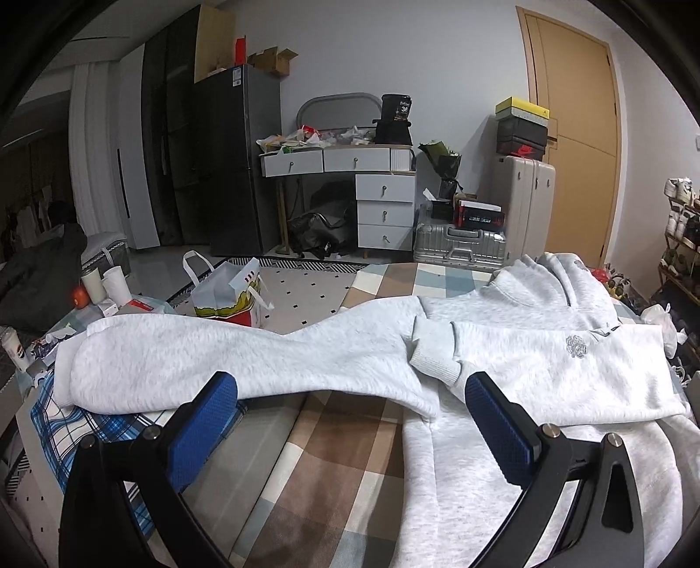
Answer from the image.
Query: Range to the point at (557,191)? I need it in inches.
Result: 53.0
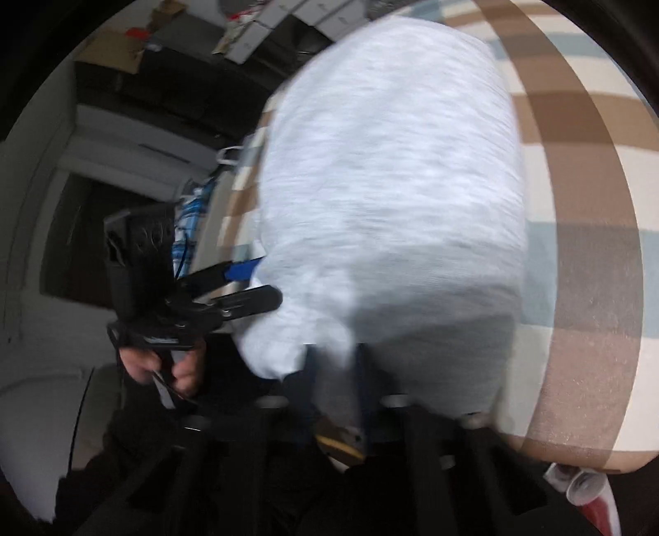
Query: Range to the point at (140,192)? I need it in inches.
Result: 86.8
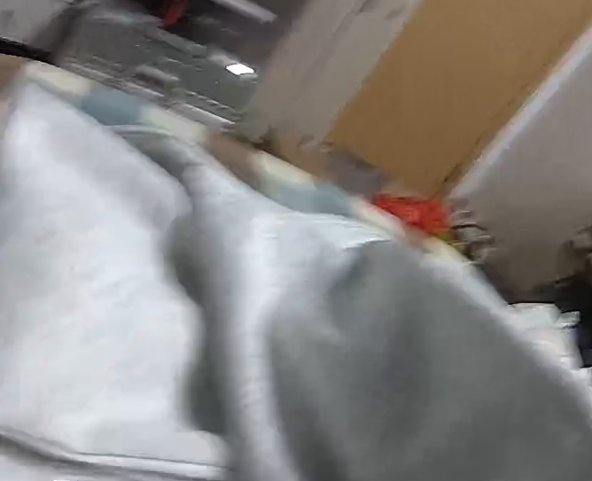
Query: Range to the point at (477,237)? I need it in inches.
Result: 73.4
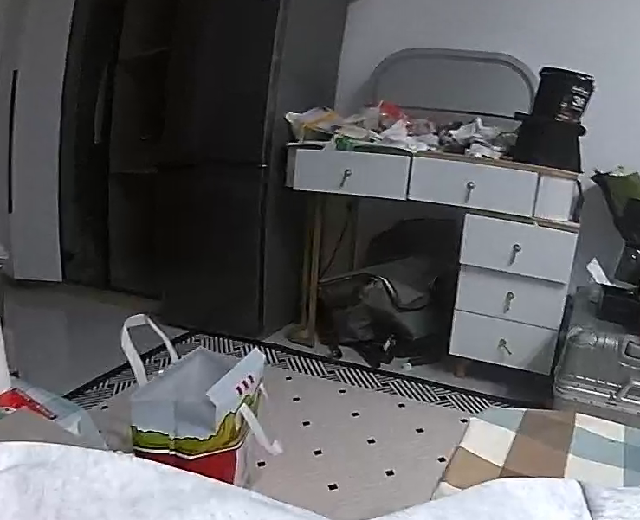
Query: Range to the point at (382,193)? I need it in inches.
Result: 59.1
